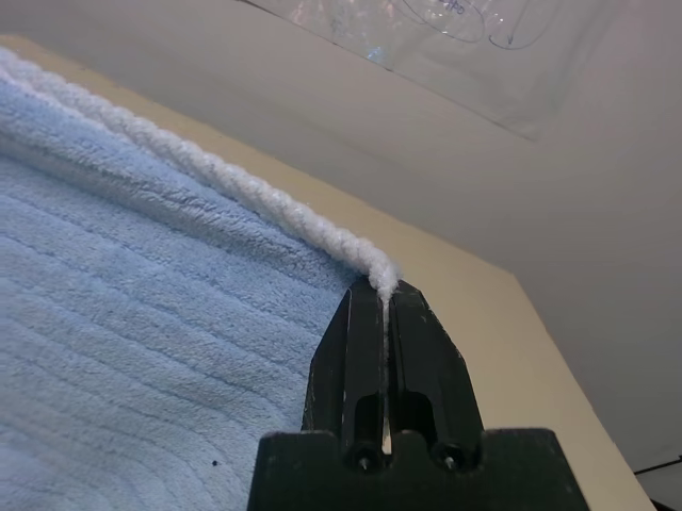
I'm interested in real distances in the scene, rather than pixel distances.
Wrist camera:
Pixel x=399, y=345 is how far from pixel x=439, y=336? -> That's roughly 0.9 centimeters.
Pixel x=185, y=226 is how far from pixel x=85, y=193? -> That's roughly 3.8 centimeters.
Pixel x=32, y=377 is how far from pixel x=385, y=329? -> That's roughly 13.0 centimeters.
depth of pixel x=185, y=226 -> Somewhere near 14.2 centimeters.
